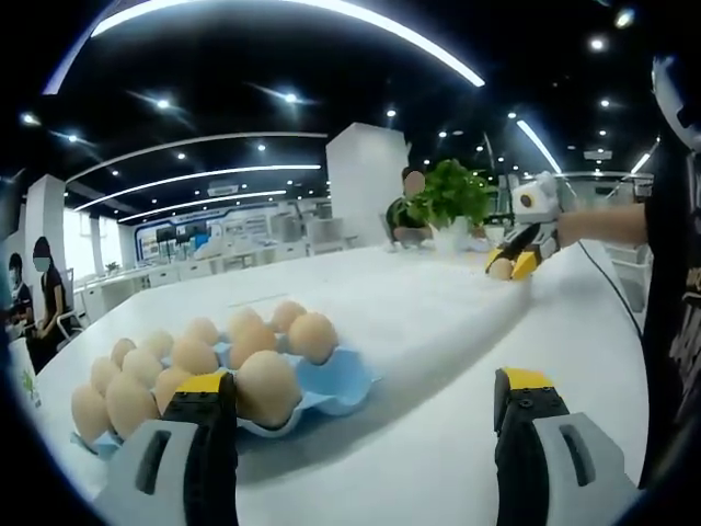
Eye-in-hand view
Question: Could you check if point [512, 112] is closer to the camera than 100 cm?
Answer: nope

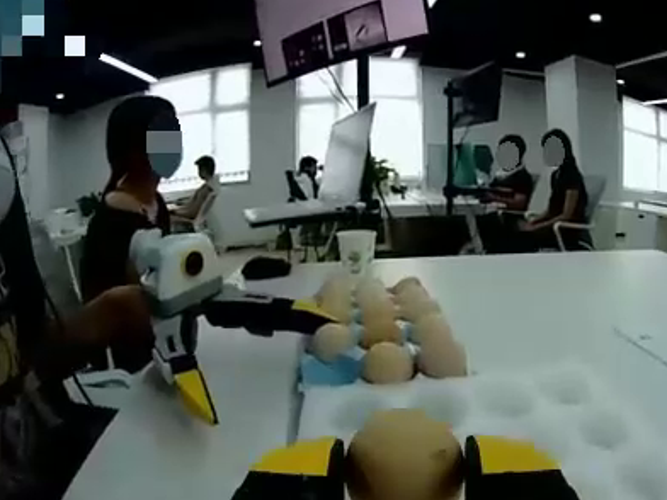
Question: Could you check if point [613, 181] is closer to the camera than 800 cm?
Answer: yep

